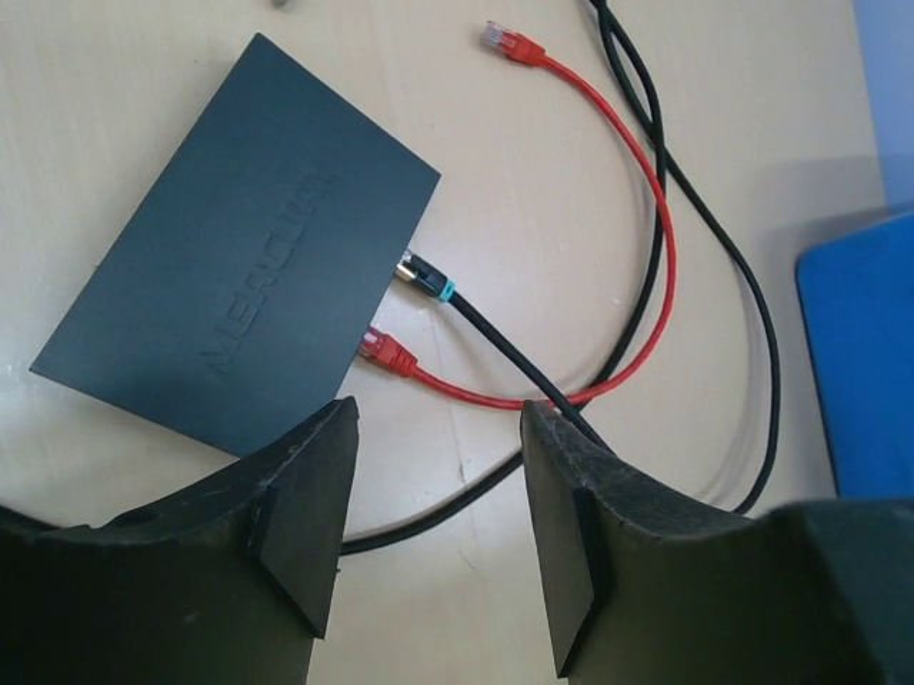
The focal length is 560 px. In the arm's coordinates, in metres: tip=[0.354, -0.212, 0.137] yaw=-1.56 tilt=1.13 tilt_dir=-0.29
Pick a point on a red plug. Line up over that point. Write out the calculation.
Red plug: at (516, 46)
Going straight down, the gripper lands at: (305, 422)
Gap right in the picture ≈ 0.108 m
Gap up in the picture ≈ 0.219 m
Picture right, in the arm's axes = (cos(yaw), sin(yaw)) = (cos(-1.56), sin(-1.56)) = (0.011, -1.000)
Picture up, in the arm's axes = (-sin(yaw), cos(yaw)) = (1.000, 0.011)
Move = gap right × picture right + gap up × picture up = 0.108 × (0.011, -1.000) + 0.219 × (1.000, 0.011) = (0.220, -0.106) m
New position = tip + move = (0.354, -0.212) + (0.220, -0.106) = (0.574, -0.318) m
Distance to move = √(0.220² + (-0.106)²) = 0.244 m
Already lined up (within 0.02 m)? 0.244 ≥ 0.02, so no
